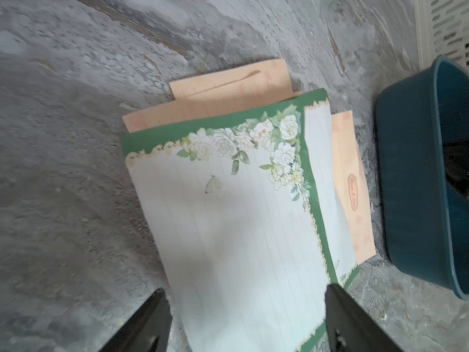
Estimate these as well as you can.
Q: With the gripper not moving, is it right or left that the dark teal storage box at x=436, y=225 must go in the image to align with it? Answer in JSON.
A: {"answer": "left"}
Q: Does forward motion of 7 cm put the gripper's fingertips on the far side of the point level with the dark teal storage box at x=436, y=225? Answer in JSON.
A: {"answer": false}
